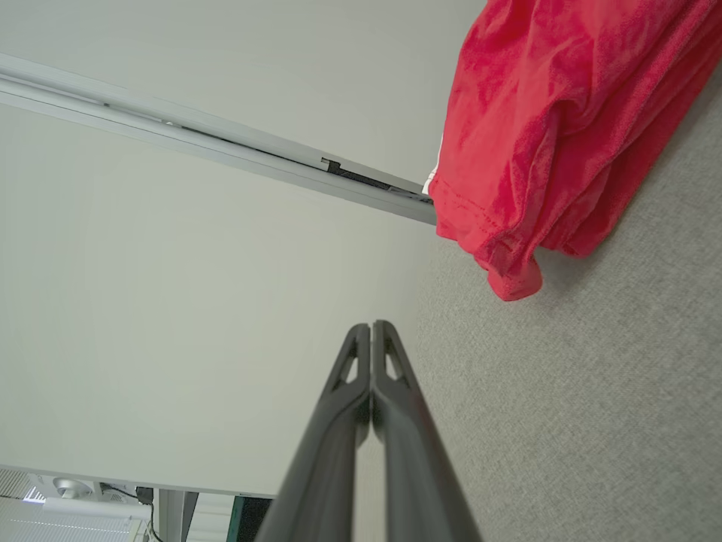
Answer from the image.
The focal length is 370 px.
1. What's the 3D distance pixel (721, 205) to pixel (386, 99) in inches?
About 23.7 in.
2. What distance separates pixel (603, 114) from pixel (400, 95) in inches?
About 21.5 in.
3. Could you tell me how far apart pixel (638, 319) and pixel (617, 352) really are in inches?
About 0.7 in.
4. Need depth of pixel (400, 95) from the camera. Measure in inches.
About 26.1 in.
5. Pixel (617, 352) is less than 4 in from camera, true? (Y/N)
N.
6. At what distance from the camera does pixel (386, 99) appear in inches?
About 26.3 in.
7. Is the distance from the camera to pixel (721, 205) greater than the distance to pixel (599, 503)? (Y/N)
N.
8. Give me the depth of pixel (638, 319). Measure in inches.
About 6.4 in.
